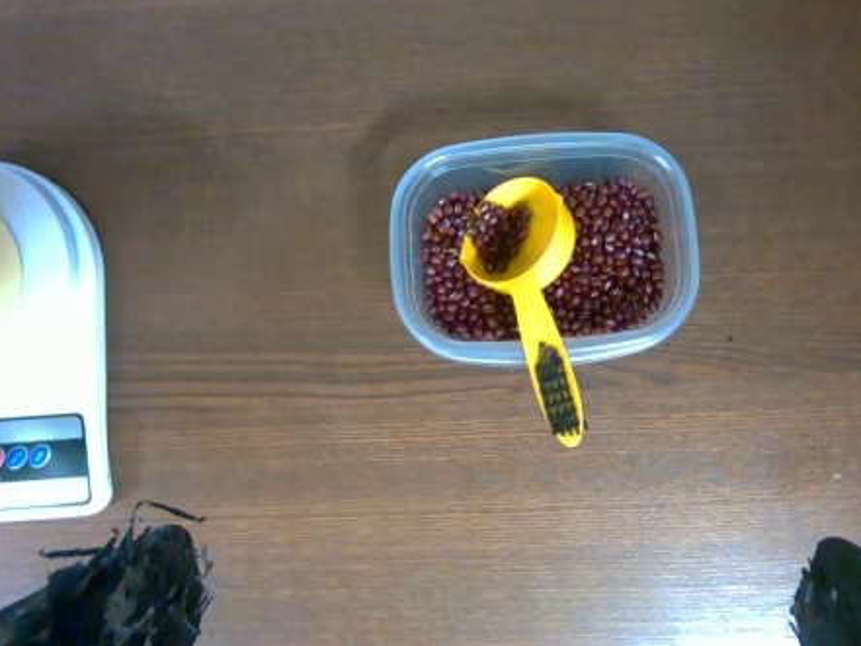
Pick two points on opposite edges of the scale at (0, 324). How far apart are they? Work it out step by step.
True size ≈ 21.6 cm
Opposite edges: (0, 162), (0, 520)
Size in the image = 520 - 162 = 358 px
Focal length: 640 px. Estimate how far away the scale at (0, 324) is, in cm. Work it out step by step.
Depth = focal length × true size / size in the image = 640 × 21.6 / 358 = 38.6 cm
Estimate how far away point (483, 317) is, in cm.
35.9
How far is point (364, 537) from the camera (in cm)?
38.9
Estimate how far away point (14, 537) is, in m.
0.393
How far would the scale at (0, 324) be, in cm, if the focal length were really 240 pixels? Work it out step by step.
Depth = focal length × true size / size in the image = 240 × 21.6 / 358 = 14.5 cm
